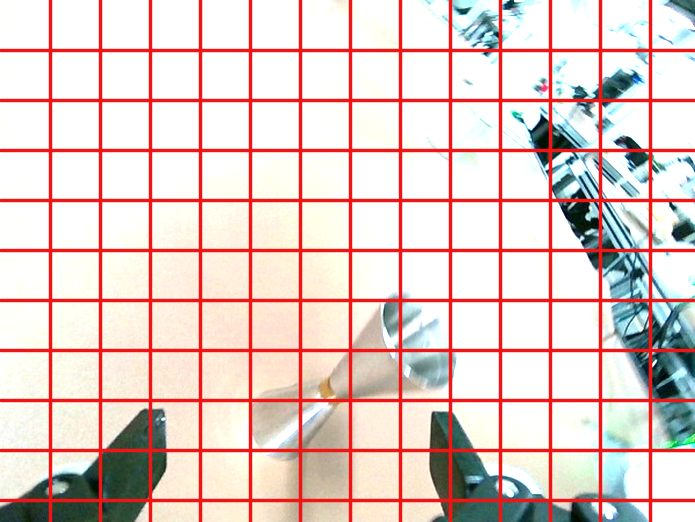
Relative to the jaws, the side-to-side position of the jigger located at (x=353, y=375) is 2.2 cm to the right.
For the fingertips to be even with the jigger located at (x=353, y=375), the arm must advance 4.5 cm.
